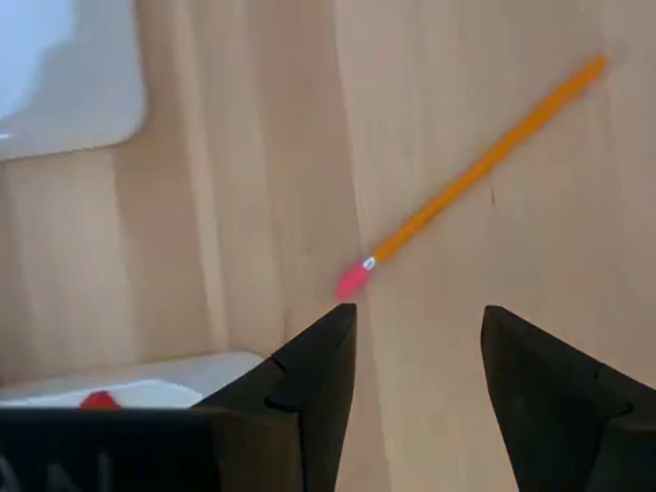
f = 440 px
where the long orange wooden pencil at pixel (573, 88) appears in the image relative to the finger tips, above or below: above
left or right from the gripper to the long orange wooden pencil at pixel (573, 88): right
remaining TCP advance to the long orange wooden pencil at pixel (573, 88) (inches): 6.0
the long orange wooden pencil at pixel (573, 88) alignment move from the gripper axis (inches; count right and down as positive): 3.6, -2.2
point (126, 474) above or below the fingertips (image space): below
